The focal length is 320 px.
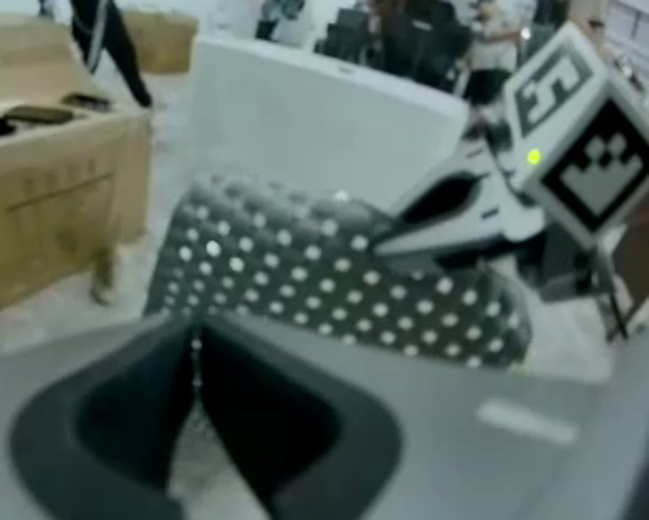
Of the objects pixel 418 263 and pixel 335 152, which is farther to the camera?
pixel 335 152

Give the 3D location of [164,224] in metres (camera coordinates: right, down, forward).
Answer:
(-0.547, -0.103, 1.035)

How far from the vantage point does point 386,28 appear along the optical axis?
168.0 cm

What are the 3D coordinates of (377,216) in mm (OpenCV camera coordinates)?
(42, -33, 263)

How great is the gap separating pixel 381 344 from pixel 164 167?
4.507 ft

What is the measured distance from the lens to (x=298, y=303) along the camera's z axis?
0.881 ft

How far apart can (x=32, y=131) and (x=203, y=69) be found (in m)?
1.306

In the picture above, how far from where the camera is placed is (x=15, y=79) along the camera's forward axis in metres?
0.493

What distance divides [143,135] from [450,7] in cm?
176.8

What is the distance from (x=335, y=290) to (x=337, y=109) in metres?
1.232

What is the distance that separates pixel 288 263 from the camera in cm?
26.0

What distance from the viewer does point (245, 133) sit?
153.8cm

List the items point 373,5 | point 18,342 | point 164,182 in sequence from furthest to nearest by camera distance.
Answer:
1. point 373,5
2. point 164,182
3. point 18,342

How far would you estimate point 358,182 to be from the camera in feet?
4.753

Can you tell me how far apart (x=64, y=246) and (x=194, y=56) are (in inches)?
54.02

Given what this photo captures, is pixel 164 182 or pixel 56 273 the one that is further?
pixel 164 182

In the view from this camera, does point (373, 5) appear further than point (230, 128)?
Yes

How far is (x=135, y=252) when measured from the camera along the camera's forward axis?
89.5 cm

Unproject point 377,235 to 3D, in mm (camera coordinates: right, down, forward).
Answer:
(40, -18, 259)

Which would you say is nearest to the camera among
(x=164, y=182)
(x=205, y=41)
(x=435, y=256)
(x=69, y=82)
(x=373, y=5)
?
(x=435, y=256)

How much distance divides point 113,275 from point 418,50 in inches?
76.15

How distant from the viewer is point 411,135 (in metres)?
1.262

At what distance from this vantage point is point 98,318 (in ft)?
2.283
